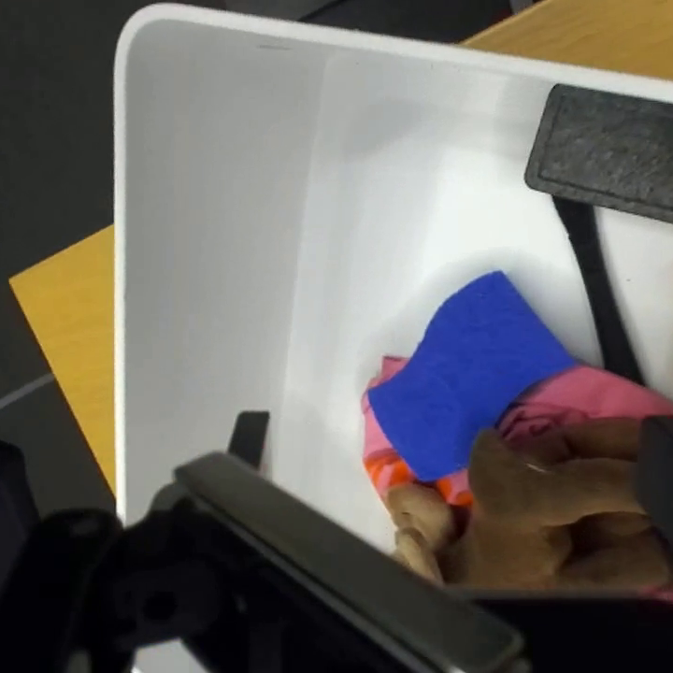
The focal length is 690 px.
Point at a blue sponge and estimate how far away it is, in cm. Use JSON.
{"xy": [487, 353], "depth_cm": 37.9}
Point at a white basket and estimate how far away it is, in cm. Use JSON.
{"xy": [325, 197], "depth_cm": 42.8}
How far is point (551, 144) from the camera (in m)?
0.316
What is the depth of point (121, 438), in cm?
35.7
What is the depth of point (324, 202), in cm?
42.9
